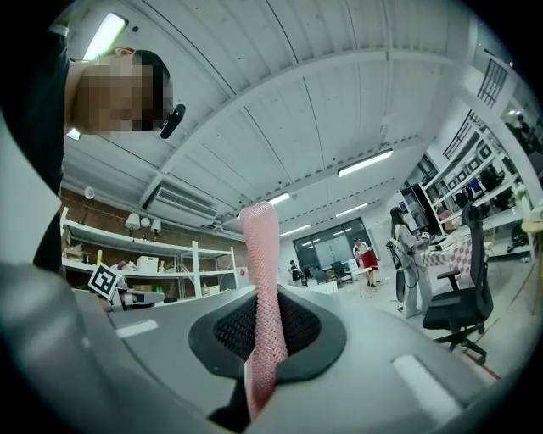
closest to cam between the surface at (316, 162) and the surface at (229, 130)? surface at (229, 130)
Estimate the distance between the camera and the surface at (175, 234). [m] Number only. 2.4
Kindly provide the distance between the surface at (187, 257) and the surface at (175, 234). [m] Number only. 0.6
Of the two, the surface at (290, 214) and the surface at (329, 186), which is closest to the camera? surface at (329, 186)
